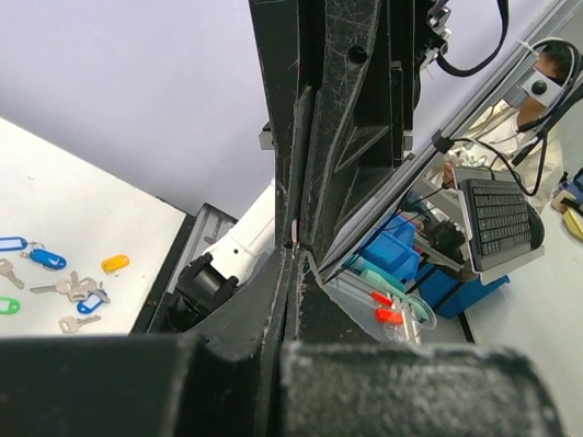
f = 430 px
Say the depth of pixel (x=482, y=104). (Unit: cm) Estimated at 70.8 cm.
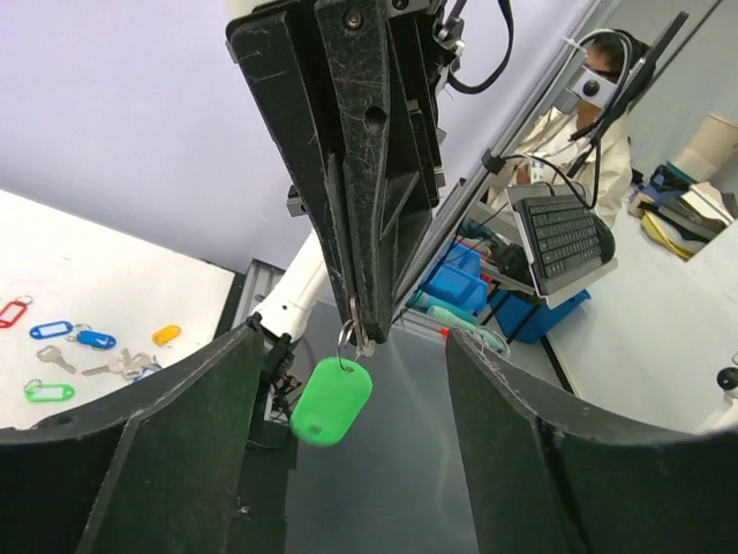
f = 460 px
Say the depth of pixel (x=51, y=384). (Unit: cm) Estimated at 54.9 cm.
